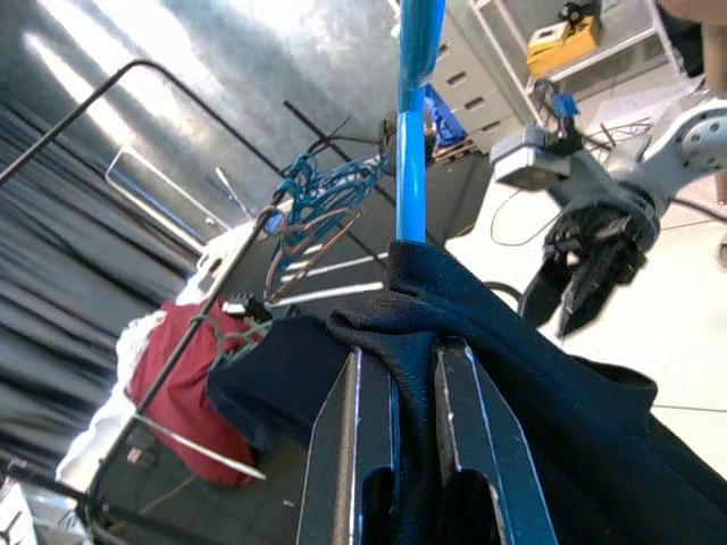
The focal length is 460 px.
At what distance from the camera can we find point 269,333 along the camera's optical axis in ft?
3.19

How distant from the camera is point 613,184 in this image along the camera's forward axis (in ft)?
1.20

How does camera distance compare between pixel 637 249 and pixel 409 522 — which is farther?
pixel 637 249

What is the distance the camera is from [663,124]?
1.290ft

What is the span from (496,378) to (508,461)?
0.03 meters

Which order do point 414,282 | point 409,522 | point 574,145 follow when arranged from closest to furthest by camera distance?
point 409,522 < point 414,282 < point 574,145

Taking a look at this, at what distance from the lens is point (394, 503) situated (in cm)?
6.5

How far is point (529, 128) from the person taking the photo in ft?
1.14

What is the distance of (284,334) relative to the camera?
38.30 inches

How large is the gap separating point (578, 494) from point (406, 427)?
7.3cm

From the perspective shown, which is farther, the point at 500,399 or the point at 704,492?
the point at 704,492

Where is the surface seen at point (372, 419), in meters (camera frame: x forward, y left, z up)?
(0.071, -0.001, -0.023)

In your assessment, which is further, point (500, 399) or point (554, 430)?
point (554, 430)

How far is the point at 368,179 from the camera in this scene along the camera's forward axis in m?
1.08

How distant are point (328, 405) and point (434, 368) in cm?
2.0

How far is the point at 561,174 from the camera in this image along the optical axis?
13.81 inches

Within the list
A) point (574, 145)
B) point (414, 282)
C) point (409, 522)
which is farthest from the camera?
point (574, 145)

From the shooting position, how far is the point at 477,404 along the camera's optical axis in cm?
7.3

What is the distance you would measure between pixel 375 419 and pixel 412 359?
1.6 cm

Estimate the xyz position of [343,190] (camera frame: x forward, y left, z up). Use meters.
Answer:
(1.123, 0.057, 0.193)

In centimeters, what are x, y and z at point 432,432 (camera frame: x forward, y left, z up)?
(7.6, -1.1, -2.7)

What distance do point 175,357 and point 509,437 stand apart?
0.96m
